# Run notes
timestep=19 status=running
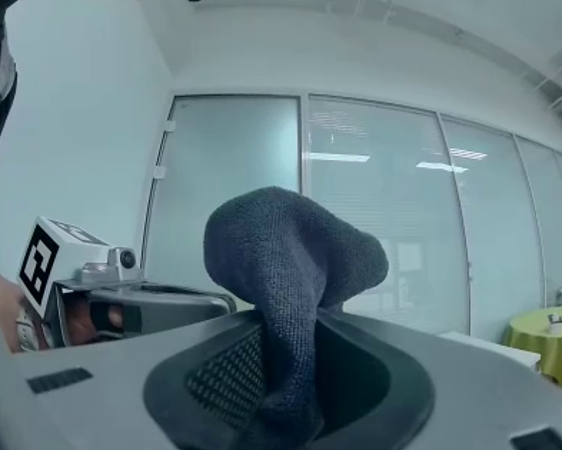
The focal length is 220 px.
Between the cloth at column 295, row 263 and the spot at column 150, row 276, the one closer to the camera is the cloth at column 295, row 263.
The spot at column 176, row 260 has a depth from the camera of 116.0 centimetres.
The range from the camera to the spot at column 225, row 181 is 123.5 centimetres.
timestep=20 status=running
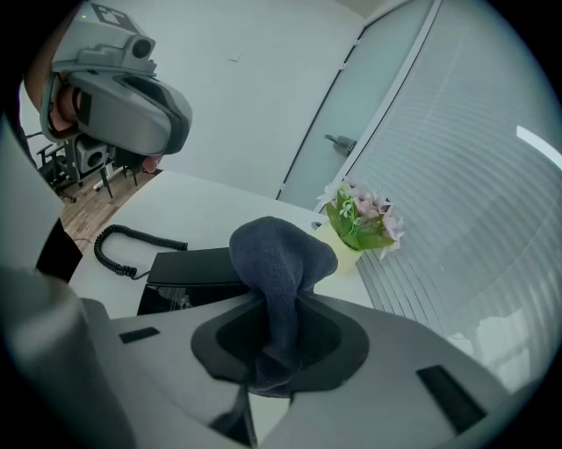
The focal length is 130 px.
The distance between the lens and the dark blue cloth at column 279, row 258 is 9.8 centimetres.
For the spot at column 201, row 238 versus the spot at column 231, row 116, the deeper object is the spot at column 231, row 116.
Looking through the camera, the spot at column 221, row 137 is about 115.4 centimetres away.
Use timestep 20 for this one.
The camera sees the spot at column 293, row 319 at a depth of 8.8 centimetres.
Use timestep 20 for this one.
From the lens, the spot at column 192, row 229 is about 22.6 centimetres away.
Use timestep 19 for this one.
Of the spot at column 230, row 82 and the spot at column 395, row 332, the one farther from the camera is the spot at column 230, row 82.
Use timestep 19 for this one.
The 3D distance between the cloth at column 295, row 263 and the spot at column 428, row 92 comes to 212.5 centimetres.
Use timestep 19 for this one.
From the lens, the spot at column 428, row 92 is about 139.9 centimetres away.
